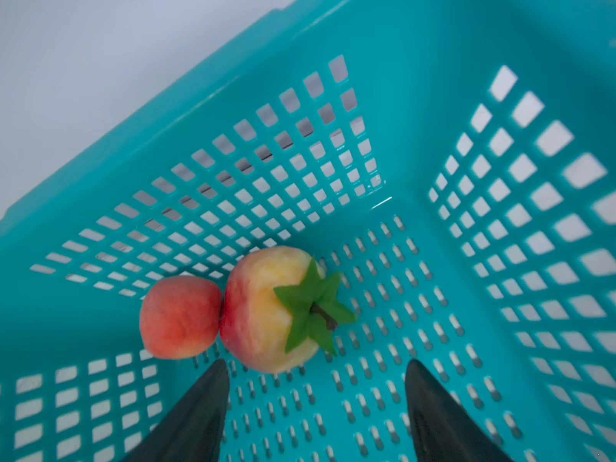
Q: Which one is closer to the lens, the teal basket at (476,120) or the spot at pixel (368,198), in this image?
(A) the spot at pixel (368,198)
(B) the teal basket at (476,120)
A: B
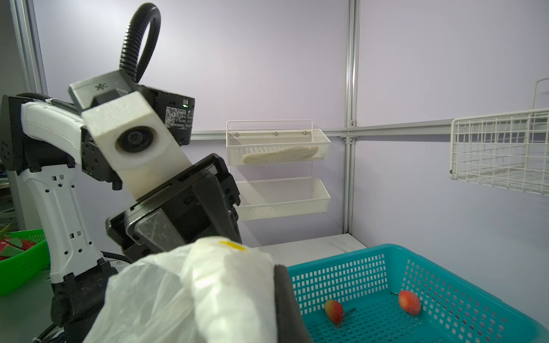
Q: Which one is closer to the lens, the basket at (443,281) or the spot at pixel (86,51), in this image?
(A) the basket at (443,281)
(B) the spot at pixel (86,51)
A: A
